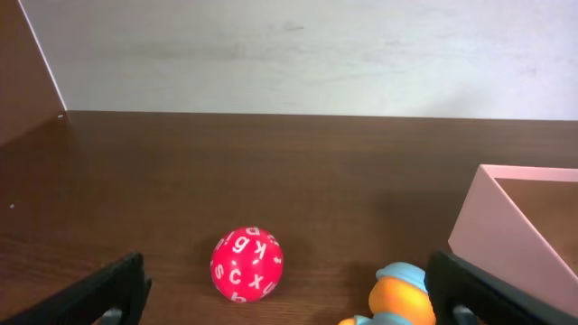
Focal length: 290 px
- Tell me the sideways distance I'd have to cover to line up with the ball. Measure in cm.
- Left: 3.4 cm
